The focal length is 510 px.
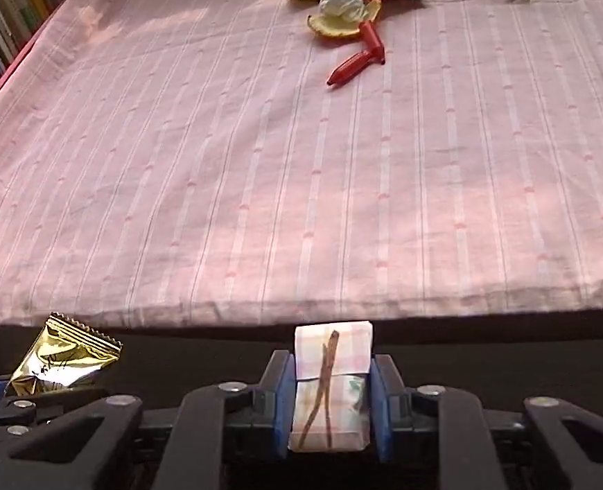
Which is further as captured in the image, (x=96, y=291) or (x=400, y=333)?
(x=96, y=291)

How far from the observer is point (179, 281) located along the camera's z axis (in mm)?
315

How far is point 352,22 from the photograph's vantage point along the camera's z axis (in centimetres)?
42.2

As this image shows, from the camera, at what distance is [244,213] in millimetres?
333

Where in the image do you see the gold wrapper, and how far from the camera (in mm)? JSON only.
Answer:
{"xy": [64, 364], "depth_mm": 211}

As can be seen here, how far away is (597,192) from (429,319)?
0.438 feet

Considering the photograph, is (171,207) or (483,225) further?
(171,207)

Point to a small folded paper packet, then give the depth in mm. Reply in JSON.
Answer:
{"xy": [330, 389], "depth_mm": 137}

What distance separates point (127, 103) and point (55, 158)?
83 mm

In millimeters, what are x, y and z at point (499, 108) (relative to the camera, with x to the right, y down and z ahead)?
(138, -96, 335)

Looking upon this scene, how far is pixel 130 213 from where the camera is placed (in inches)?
14.19

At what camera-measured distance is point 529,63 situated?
0.356m

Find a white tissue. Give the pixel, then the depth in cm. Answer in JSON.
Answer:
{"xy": [341, 1], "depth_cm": 41.6}

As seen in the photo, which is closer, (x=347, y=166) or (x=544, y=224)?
(x=544, y=224)

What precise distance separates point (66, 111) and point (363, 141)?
12.24 inches

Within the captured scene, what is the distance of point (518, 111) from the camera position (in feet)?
1.081

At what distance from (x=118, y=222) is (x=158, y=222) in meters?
0.036

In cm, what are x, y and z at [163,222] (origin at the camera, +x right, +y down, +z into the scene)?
(-9.4, -1.5, 34.6)

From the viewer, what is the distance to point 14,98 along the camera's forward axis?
17.96 inches

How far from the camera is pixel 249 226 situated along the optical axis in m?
0.326

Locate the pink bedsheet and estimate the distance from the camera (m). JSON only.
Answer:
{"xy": [407, 160], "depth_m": 0.326}
